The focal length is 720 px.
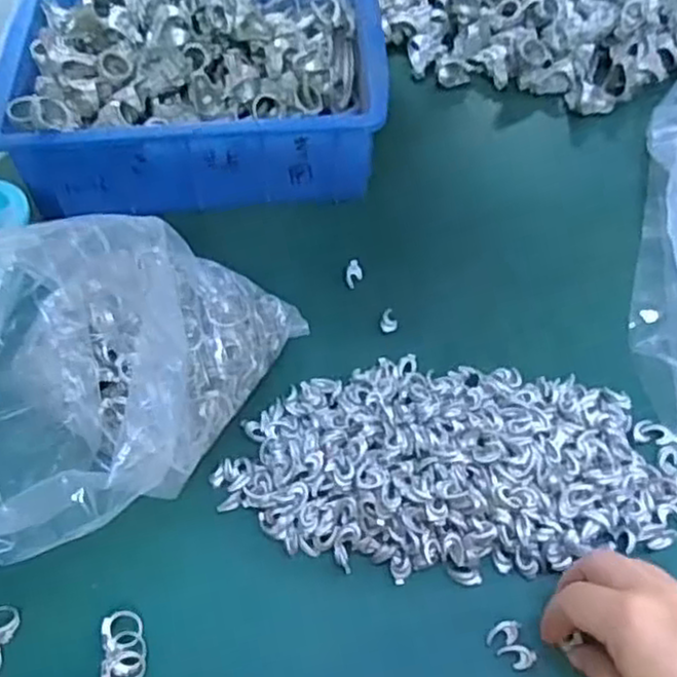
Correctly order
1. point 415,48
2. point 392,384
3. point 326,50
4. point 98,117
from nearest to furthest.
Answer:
point 392,384, point 98,117, point 326,50, point 415,48

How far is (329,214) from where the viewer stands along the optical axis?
0.607 m

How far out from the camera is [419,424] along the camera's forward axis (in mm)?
446

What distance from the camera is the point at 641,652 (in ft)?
1.006

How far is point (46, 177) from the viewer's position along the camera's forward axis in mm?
563

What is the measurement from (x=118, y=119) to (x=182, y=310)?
188 millimetres

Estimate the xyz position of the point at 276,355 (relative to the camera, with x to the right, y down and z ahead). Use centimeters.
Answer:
(-4.3, 1.4, 49.5)

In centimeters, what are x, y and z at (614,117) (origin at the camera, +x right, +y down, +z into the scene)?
(24.1, -18.9, 67.1)

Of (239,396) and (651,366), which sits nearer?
(239,396)

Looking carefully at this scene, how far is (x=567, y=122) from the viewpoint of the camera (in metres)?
0.665

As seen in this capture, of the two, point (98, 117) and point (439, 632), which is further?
point (98, 117)

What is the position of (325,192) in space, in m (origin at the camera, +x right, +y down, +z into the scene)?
(-0.012, -0.115, 0.599)

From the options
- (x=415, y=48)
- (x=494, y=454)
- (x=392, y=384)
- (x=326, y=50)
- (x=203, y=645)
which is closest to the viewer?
(x=203, y=645)

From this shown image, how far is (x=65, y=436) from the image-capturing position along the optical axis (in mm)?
390

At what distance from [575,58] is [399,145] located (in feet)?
0.592

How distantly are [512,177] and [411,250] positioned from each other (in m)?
0.124

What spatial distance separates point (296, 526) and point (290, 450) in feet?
0.166

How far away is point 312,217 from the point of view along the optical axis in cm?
60.9

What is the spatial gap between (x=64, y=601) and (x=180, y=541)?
0.246 ft

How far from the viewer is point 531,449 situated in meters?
0.432

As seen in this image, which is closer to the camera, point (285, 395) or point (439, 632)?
point (439, 632)

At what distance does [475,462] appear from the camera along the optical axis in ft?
1.389

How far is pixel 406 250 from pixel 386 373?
0.399 feet
